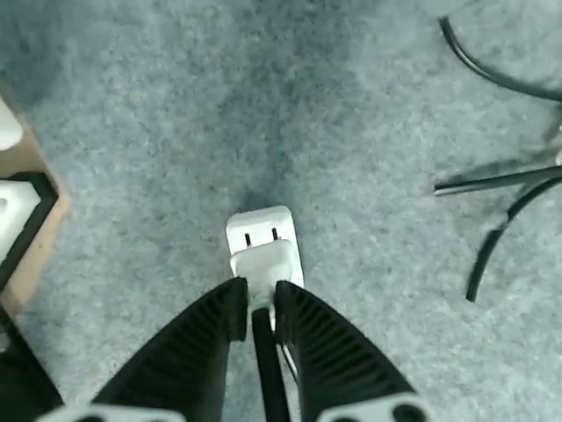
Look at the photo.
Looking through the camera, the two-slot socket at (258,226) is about 17.0 centimeters away.
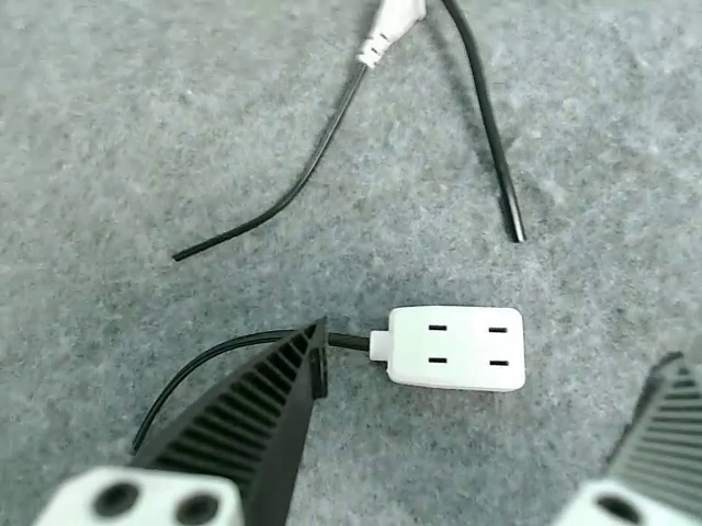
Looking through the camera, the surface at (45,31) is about 26.5 centimeters away.
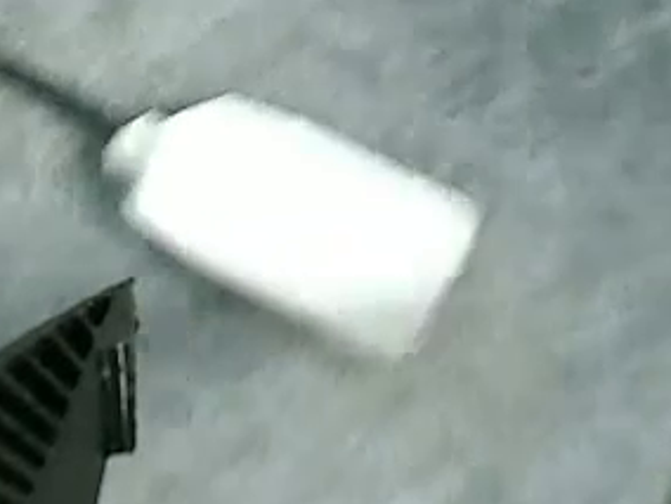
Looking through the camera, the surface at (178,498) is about 19.4 centimeters away.
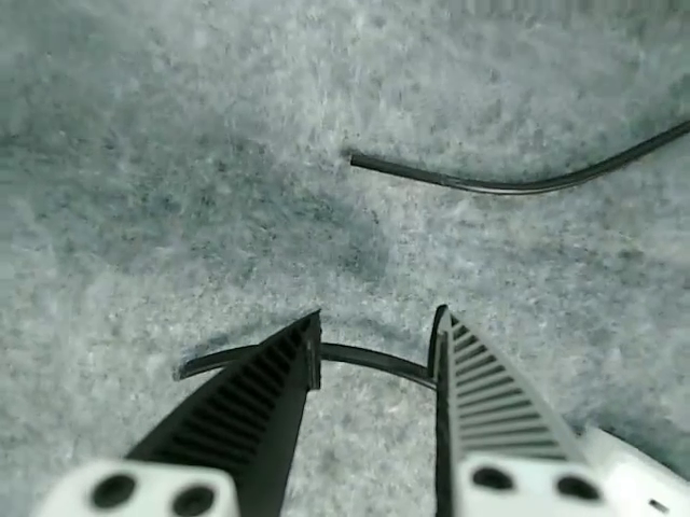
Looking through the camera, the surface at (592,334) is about 14.6 centimeters away.
